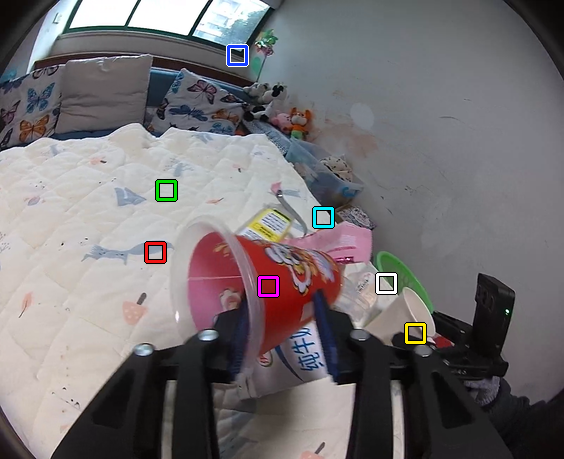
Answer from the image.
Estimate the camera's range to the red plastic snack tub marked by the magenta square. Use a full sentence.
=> From the lens, the red plastic snack tub marked by the magenta square is about 0.094 m away.
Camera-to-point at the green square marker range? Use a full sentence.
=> Looking through the camera, the point at the green square marker is about 0.276 m away.
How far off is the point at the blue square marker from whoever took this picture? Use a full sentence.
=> The range from the camera to the point at the blue square marker is 1.617 m.
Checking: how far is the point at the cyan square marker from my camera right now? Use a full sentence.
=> The distance from the camera to the point at the cyan square marker is 0.450 m.
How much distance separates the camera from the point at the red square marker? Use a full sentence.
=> The camera is separated from the point at the red square marker by 0.203 m.
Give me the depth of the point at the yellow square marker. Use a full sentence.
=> From the viewpoint of this photo, the point at the yellow square marker is 0.192 m away.
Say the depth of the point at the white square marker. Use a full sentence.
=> From where the picture was taken, the point at the white square marker is about 0.389 m away.
